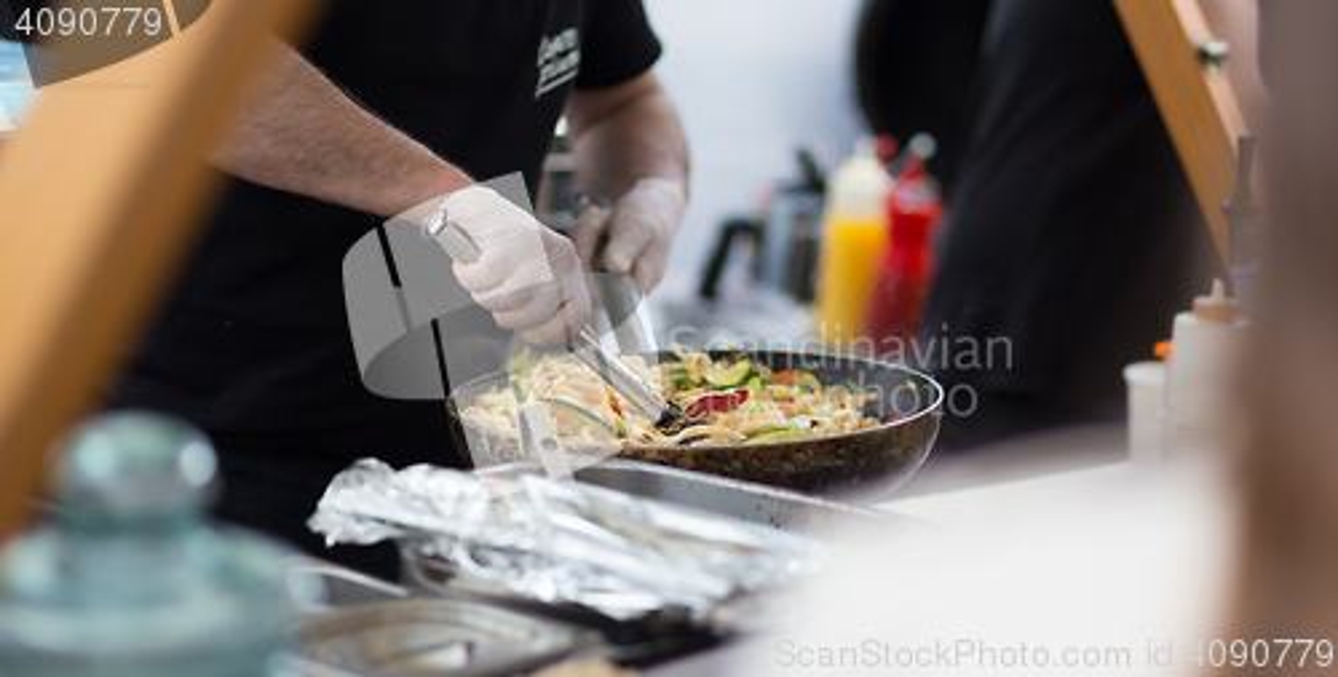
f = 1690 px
Of the frying pan @ [780, 458] and the metal tongs @ [576, 343], the one nearer the lens is the frying pan.
The frying pan @ [780, 458] and the white latex glove @ [520, 268] sit about 28.1 centimetres from each other.
The distance between the camera and the white latex glove @ [520, 268] comes out to 127.1 centimetres.
In camera coordinates, the point at [108, 301] has a depth of 73.7 centimetres.
Seen from the camera, the point at [49, 349] lies at a depth of 73.1 centimetres.
Going straight from the metal tongs @ [576, 343] to the point at [49, 349] covers 58.5 centimetres.
The picture puts the point at [466, 97] at a depth of 159.5 centimetres.
From the look of it, the point at [78, 140] is 74.2 centimetres from the camera.
